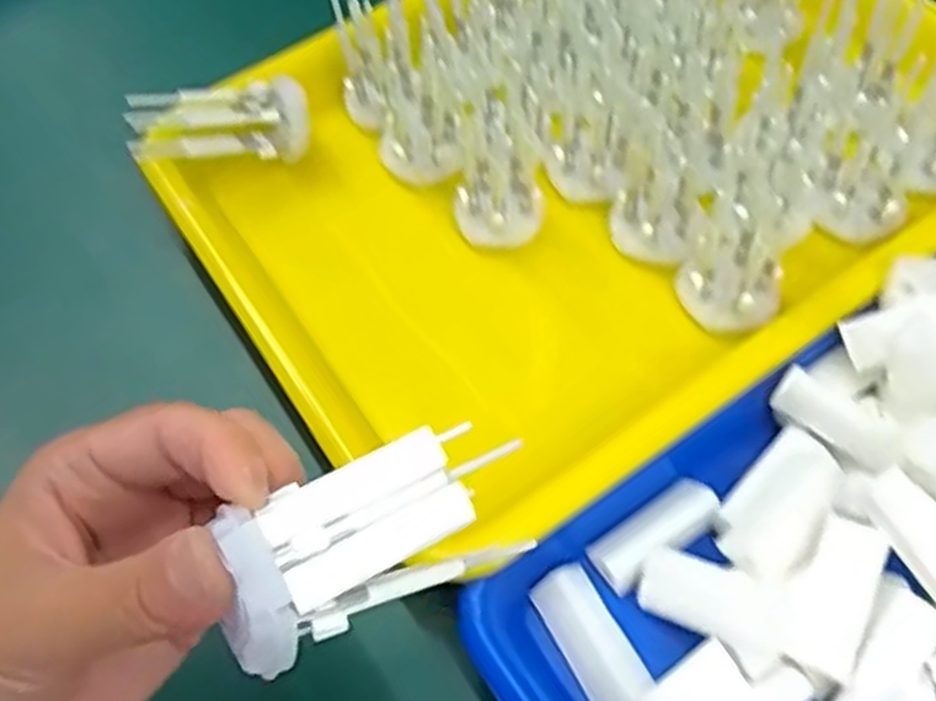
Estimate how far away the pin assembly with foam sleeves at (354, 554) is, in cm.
21.2
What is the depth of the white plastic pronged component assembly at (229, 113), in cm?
39.8
